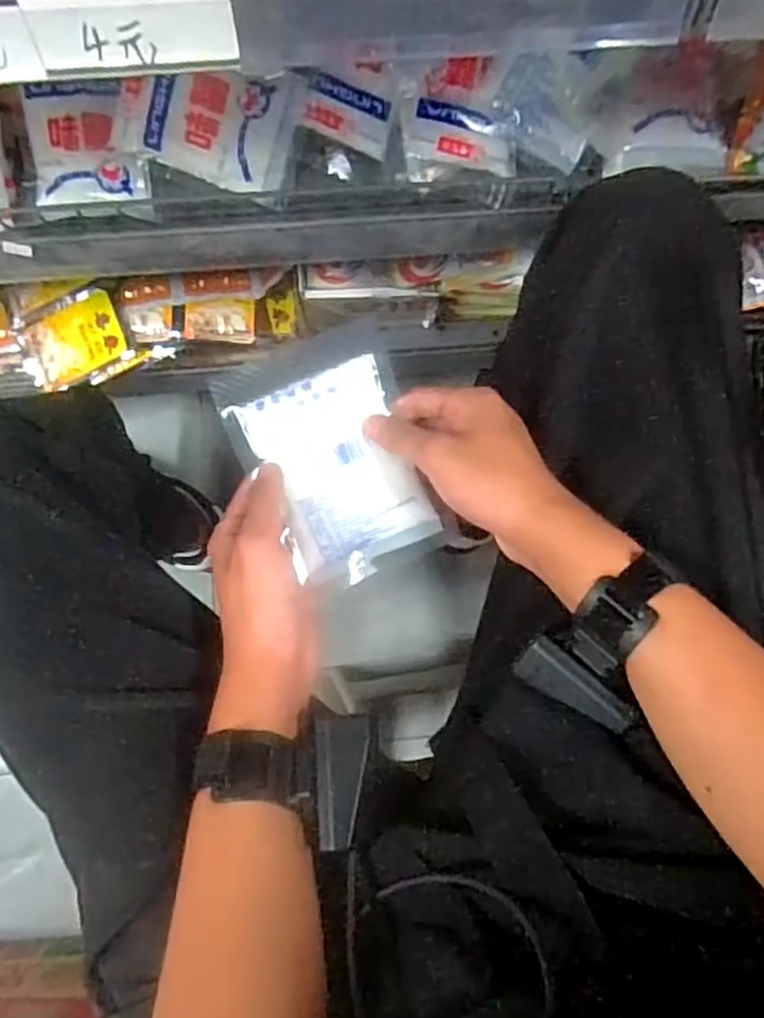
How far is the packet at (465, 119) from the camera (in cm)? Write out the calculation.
Endpoints: (457, 57), (457, 174)
Physical size ≈ 8.7 cm
Apparent size = 174 - 57 = 117 px
Focal length ≈ 740 px
Distance from the camera = focal length * physical size / apparent size = 740 * 8.7 / 117 = 55.0 cm
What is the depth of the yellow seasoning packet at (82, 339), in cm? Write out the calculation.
Endpoints: (27, 359), (119, 318)
Physical size ≈ 10.5 cm
Apparent size = sqrt((119 - 27)^2 + (359 - 318)^2) = 101 px
Distance from the camera = focal length * physical size / apparent size = 740 * 10.5 / 101 = 76.9 cm
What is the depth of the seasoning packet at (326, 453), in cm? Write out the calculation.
Endpoints: (279, 349), (372, 574)
Physical size ≈ 15.9 cm
Apparent size = sqrt((372 - 279)^2 + (574 - 349)^2) = 243 px
Distance from the camera = focal length * physical size / apparent size = 740 * 15.9 / 243 = 48.4 cm
